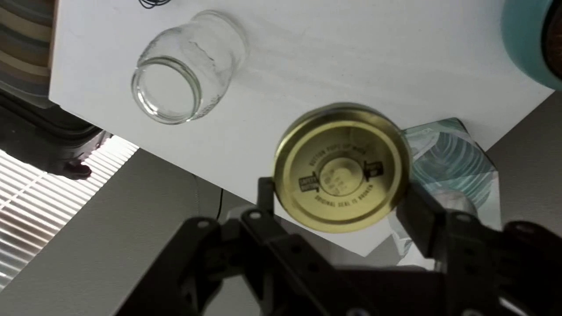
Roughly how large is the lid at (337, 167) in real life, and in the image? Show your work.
Physical size ≈ 6.3 cm
Edges: (274, 162), (409, 173)
Size in the image = √((409 - 274)² + (173 - 162)²) = 135 px
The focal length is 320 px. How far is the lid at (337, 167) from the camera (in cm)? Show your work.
Depth = focal length × physical size / size in the image = 320 × 6.3 / 135 = 14.9 cm
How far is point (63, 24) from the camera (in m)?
0.436
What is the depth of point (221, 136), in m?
0.500
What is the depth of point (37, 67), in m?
0.536
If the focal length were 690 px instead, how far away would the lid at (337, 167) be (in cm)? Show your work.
Depth = focal length × physical size / size in the image = 690 × 6.3 / 135 = 32.2 cm
